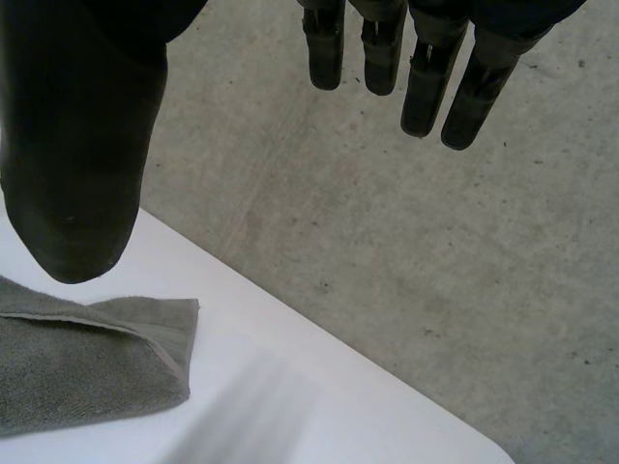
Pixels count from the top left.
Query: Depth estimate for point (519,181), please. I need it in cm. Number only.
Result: 61.1
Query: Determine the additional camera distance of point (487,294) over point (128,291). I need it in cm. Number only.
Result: 8.9
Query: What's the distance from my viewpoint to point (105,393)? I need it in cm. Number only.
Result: 36.8
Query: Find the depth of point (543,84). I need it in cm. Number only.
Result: 58.3
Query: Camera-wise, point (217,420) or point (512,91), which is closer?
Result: point (217,420)
